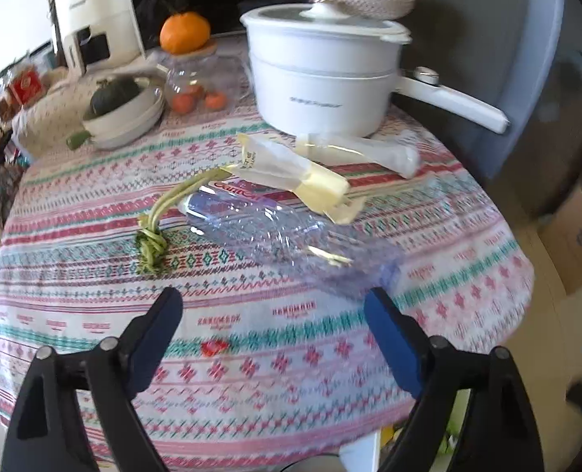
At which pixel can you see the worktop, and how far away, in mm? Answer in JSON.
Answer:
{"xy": [283, 376], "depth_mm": 193}

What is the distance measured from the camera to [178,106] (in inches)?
14.68

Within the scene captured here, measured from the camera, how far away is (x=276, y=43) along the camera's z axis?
0.227 meters

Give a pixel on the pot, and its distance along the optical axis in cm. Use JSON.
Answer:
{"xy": [316, 75], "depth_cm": 24.8}

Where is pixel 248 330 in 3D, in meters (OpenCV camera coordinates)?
(-0.037, 0.085, 0.214)

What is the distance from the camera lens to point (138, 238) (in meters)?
0.234

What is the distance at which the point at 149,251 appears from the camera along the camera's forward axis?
23.0cm

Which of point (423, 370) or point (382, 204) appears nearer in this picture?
point (423, 370)

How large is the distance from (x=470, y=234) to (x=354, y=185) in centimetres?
16.7

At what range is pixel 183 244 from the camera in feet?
0.843

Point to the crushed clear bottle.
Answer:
[267,228]

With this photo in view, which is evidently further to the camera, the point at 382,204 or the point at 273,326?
the point at 382,204

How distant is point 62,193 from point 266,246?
0.376 meters

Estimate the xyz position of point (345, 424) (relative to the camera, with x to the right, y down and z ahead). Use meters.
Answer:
(0.050, 0.162, 0.169)

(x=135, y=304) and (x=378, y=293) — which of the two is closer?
(x=378, y=293)

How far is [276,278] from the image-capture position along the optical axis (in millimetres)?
243

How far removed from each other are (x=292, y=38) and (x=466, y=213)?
307mm

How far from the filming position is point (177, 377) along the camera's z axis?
18.4cm

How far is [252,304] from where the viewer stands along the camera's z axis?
228mm

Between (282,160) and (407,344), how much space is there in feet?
0.669
